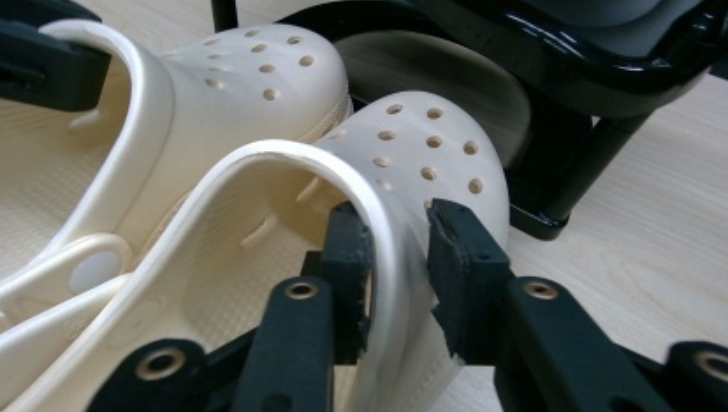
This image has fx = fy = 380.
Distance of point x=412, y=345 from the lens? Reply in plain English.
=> 9.6 cm.
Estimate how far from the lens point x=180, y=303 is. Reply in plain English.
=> 11.5 cm, roughly.
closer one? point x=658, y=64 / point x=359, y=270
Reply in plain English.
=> Point x=359, y=270 is closer.
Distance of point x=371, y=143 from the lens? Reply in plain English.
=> 15.6 cm.
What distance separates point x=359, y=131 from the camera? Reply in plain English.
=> Depth: 16.4 cm.
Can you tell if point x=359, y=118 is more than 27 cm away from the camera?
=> no
